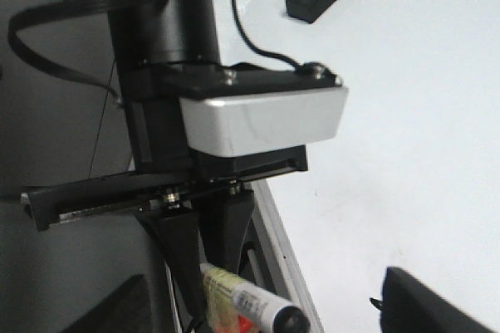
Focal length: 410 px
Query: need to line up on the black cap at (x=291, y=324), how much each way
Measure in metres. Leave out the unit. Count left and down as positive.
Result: (-0.009, 0.040)
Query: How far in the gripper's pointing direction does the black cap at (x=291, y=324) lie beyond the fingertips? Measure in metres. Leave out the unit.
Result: 0.040
